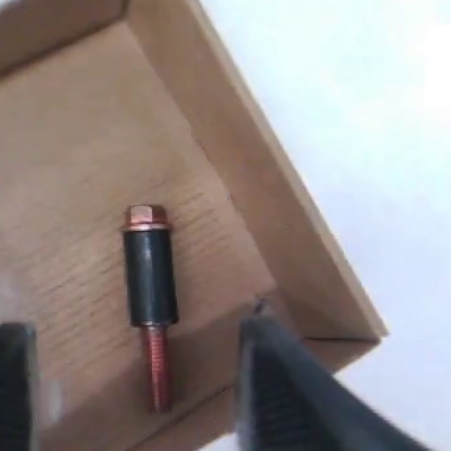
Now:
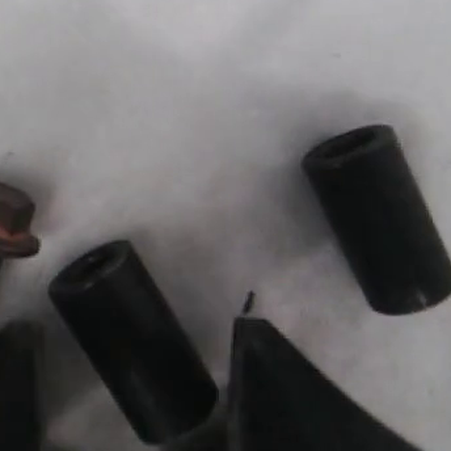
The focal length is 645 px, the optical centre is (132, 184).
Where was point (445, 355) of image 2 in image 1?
out of view
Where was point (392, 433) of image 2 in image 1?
on the gripper
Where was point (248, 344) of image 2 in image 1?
on the gripper
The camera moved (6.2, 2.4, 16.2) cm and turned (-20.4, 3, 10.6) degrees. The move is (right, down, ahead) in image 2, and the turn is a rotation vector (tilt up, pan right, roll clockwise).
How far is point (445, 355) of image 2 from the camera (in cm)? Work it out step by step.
Same point in image 1: out of view, so can't triangulate
Depth ≈ 15.0 cm
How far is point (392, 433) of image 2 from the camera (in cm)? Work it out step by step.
Same point in image 1: it moves with the camera, so can't triangulate
Depth ≈ 7.9 cm
